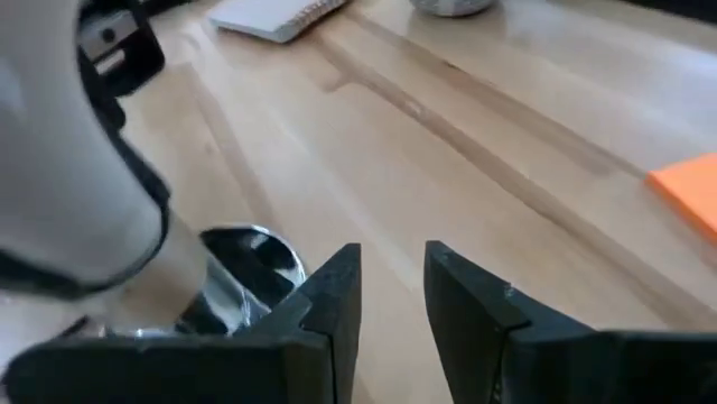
Question: For this image, is the point at column 648, row 167 less than 12 cm away from the camera?
Answer: No

Question: For this image, is the point at column 21, row 117 less than 5 cm away from the camera?
Answer: No

Question: For this image, is the point at column 418, row 98 less than 10 cm away from the camera?
Answer: No

Question: For this image, is the point at column 396, row 278 less than 30 cm away from the camera?
Answer: Yes

Question: For this image, is the point at column 396, row 43 less than 50 cm away from the camera?
Answer: Yes

